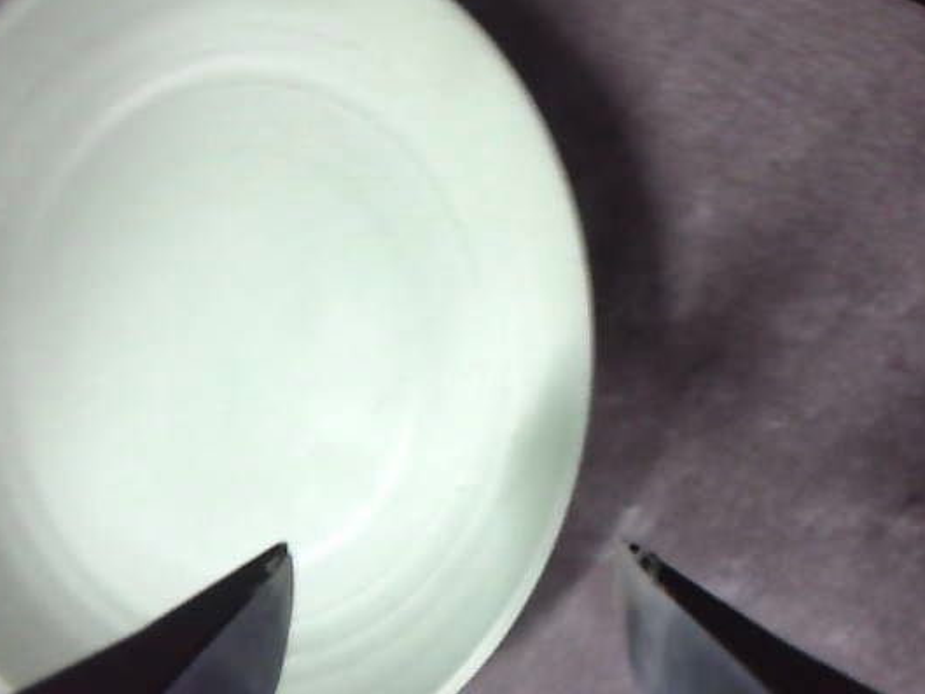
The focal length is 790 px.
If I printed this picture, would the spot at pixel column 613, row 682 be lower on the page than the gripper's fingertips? yes
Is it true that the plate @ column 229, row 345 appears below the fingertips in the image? no
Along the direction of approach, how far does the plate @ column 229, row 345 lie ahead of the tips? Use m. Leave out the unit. 0.082
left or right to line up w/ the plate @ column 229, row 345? left
